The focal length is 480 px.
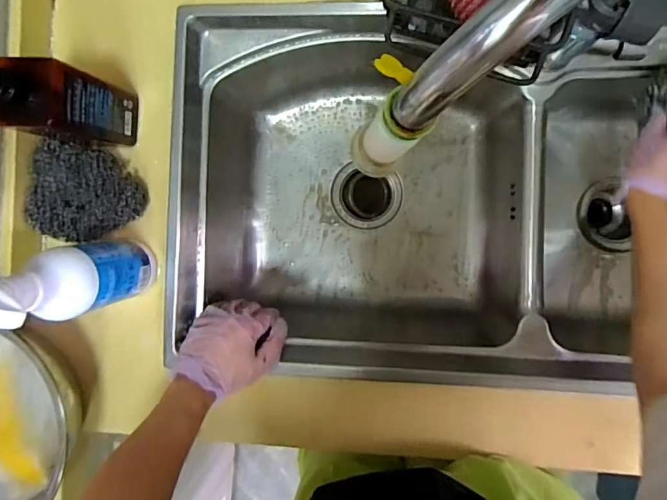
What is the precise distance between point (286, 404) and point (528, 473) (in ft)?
1.020

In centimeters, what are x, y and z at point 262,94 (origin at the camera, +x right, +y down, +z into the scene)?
(-10.8, -23.9, 71.0)

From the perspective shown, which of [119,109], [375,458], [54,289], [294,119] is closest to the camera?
[54,289]

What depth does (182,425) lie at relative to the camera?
481 millimetres

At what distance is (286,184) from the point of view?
0.748 meters

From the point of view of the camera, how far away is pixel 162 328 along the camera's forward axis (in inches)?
22.64

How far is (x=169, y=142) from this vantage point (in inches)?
21.94

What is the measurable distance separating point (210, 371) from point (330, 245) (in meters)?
0.287

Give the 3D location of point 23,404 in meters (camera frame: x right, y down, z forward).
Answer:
(-0.348, 0.169, 0.572)

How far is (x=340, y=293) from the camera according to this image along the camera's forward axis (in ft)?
2.446

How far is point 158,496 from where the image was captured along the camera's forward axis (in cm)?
43.1

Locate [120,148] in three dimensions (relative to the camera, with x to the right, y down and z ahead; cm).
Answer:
(-24.9, -12.2, 55.8)

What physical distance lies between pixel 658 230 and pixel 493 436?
1.031 ft

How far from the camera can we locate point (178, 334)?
22.61 inches

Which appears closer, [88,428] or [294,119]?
[88,428]

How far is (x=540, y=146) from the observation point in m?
0.544

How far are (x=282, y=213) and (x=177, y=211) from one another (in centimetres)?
21.7

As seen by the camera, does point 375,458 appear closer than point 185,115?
No

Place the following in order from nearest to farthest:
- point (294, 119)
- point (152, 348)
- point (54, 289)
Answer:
point (54, 289) → point (152, 348) → point (294, 119)

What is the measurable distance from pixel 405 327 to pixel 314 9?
0.459 m

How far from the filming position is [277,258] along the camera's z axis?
0.749 m

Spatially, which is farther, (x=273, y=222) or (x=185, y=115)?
(x=273, y=222)

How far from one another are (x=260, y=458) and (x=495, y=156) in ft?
3.567
